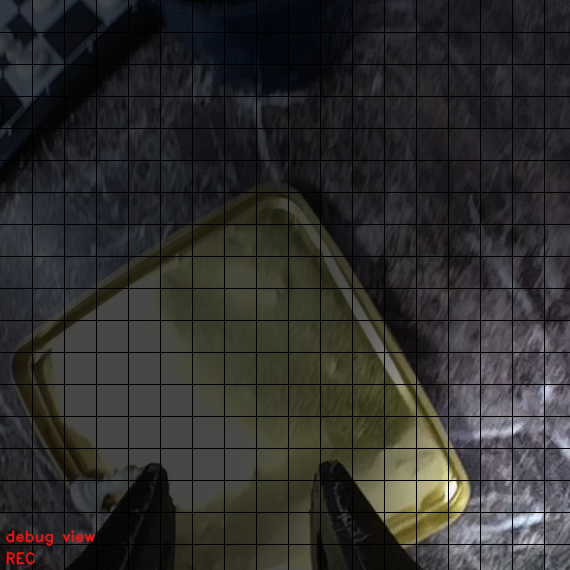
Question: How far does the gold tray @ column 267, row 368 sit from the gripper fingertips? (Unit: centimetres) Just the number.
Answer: 11.5

